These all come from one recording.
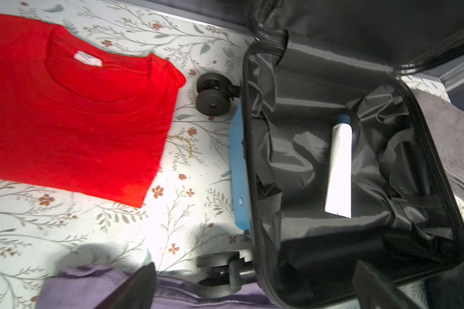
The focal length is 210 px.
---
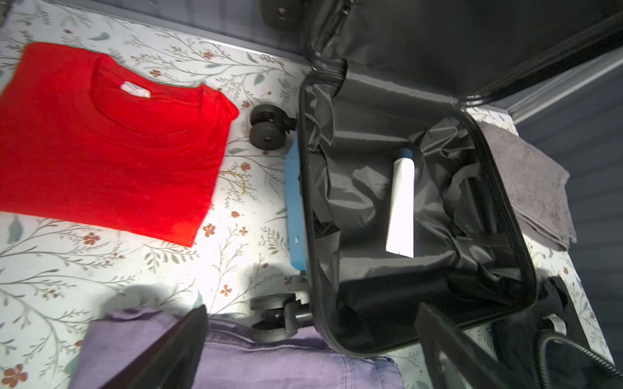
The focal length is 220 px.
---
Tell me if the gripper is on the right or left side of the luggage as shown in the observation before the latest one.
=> Left
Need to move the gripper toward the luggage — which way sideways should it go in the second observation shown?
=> Right
